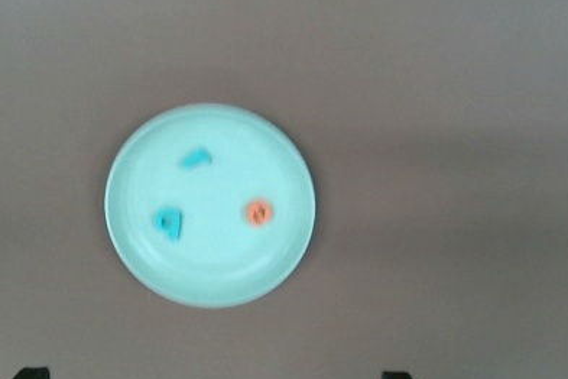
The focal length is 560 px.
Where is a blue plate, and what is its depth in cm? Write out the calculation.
Location: (211, 193)
Opposite edges: (106, 206), (314, 206)
Span in the image = 314 - 106 = 208 px
Real span ~ 19.8 cm
Depth = focal length * real span / span in the image = 560 * 19.8 / 208 = 53.3 cm
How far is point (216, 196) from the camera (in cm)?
54.9
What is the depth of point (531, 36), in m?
0.512
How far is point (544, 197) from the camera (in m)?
0.556
